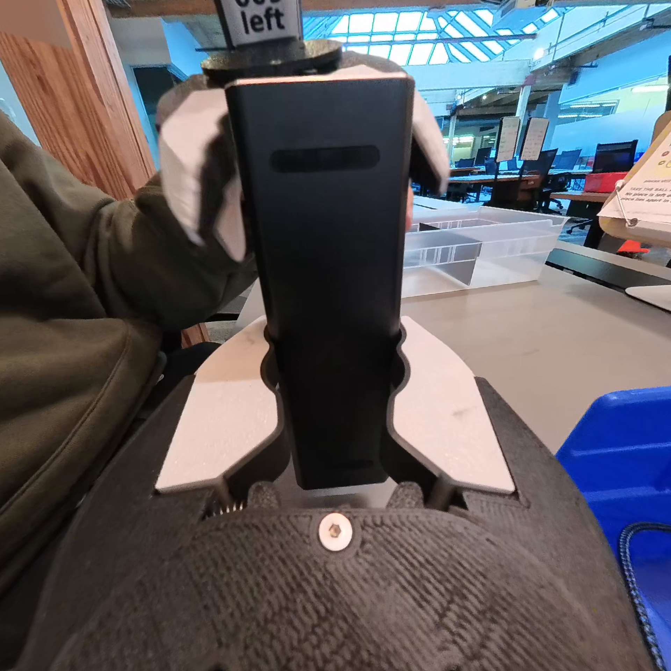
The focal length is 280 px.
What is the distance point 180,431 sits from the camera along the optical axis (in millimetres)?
72

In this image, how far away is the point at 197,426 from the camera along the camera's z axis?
0.074m

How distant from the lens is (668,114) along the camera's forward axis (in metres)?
1.360

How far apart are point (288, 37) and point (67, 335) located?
0.265 meters

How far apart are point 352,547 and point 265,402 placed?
0.142 feet

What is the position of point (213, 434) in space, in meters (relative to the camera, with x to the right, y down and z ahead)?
(-0.031, 0.025, 0.072)

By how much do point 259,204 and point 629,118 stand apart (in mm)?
7387

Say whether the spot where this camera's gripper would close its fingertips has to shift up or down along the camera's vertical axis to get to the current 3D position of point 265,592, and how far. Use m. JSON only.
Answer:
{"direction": "down", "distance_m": 0.047}

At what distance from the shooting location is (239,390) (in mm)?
84

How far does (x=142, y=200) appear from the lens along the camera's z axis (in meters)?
0.231

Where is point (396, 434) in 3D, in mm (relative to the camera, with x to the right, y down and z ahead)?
(16, 25, 72)

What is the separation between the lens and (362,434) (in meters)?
0.126

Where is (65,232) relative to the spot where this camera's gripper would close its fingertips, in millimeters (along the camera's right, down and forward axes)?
(-247, -86, 113)

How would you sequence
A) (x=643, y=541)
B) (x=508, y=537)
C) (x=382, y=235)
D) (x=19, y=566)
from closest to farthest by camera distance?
(x=508, y=537)
(x=382, y=235)
(x=643, y=541)
(x=19, y=566)

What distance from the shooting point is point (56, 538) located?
192 mm

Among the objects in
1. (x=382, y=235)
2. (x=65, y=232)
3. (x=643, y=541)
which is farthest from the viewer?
(x=65, y=232)

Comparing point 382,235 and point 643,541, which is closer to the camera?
point 382,235

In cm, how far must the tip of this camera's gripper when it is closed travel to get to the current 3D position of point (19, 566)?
24.7

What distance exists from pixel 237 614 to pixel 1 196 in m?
0.302

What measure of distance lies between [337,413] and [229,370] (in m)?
0.050

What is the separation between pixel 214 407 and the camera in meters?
0.079

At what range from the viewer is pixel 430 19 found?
492.6 centimetres

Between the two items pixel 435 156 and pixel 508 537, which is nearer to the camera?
pixel 508 537

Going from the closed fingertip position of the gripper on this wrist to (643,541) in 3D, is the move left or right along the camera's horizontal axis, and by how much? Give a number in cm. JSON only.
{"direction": "right", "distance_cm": 14.8}

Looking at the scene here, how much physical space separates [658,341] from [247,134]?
0.450 meters

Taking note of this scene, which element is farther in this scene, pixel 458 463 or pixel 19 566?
pixel 19 566

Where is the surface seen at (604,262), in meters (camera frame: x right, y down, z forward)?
(0.535, -0.146, 0.560)
